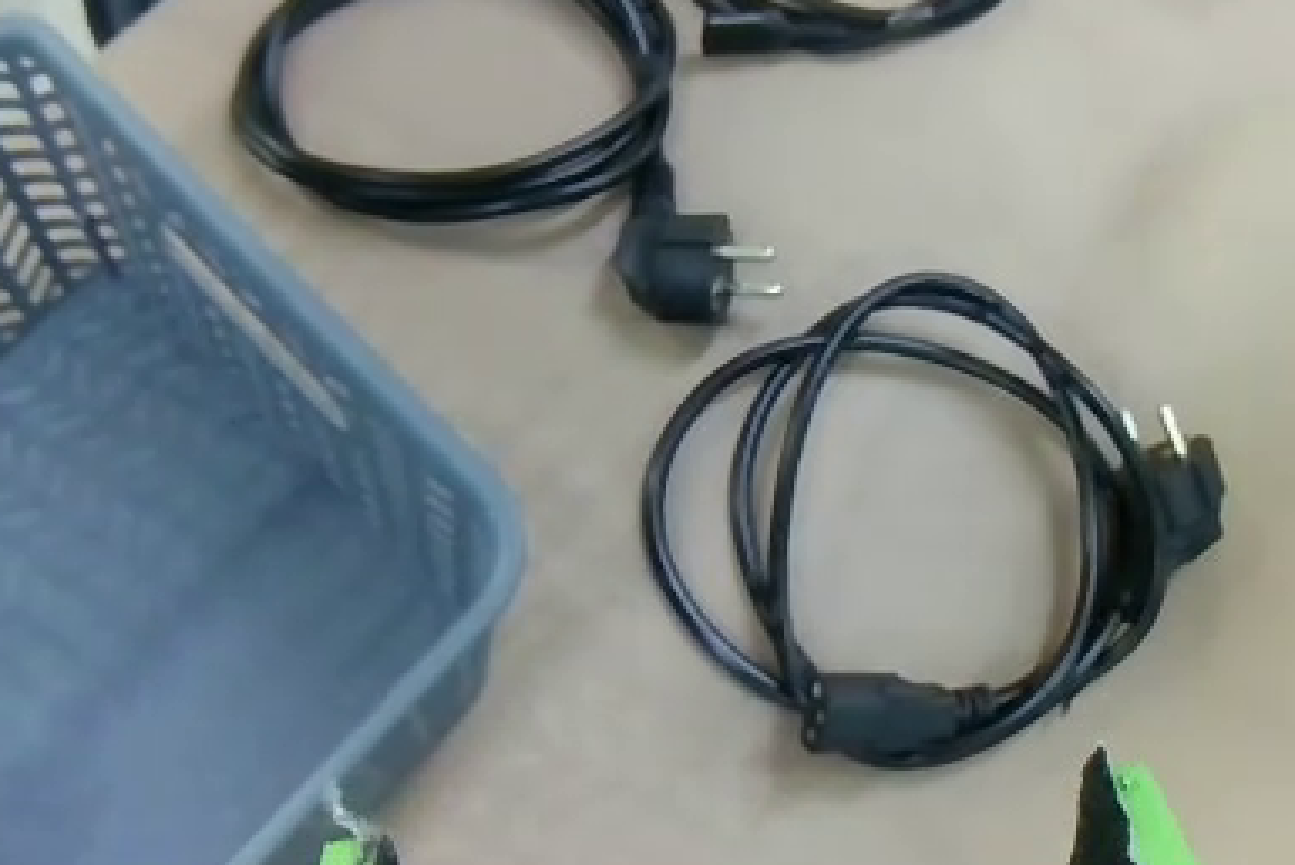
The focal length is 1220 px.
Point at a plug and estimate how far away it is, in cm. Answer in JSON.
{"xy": [677, 257], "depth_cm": 38.4}
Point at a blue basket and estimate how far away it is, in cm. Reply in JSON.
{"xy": [95, 570], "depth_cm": 34.7}
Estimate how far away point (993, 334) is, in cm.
43.0
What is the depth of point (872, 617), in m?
0.391
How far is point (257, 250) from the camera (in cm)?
25.7
